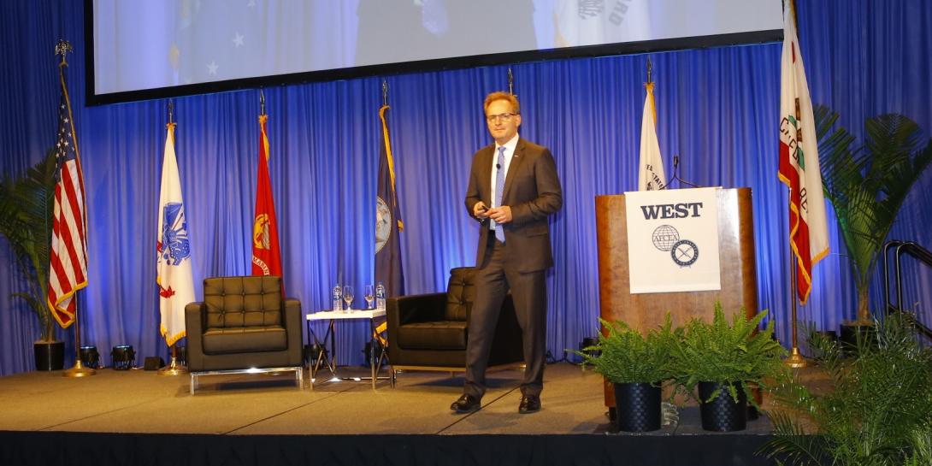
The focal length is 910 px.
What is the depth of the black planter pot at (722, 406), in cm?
371.1
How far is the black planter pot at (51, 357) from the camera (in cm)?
811.7
